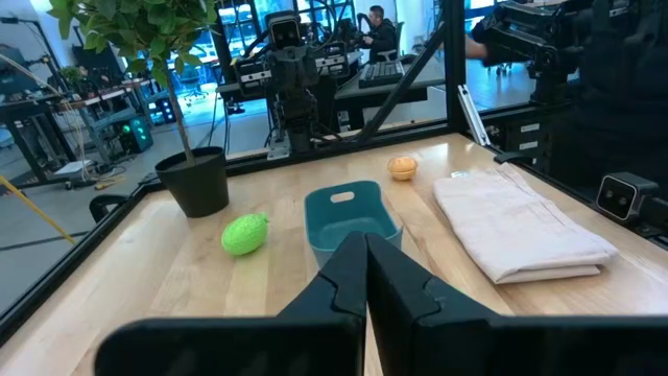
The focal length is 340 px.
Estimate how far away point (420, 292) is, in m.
0.067
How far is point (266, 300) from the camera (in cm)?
38.0
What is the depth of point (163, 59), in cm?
49.4
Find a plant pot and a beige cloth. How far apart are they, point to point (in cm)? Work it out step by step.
Plant pot: at (195, 183), depth ≈ 56.6 cm
Beige cloth: at (525, 243), depth ≈ 36.7 cm
Difference across the image ≈ 44.9 cm
Depth difference = 56.6 − 36.7 = 19.9 cm
Distance = √(difference across the image² + depth difference²) = √(44.9² + 19.9²) = 49.1 cm
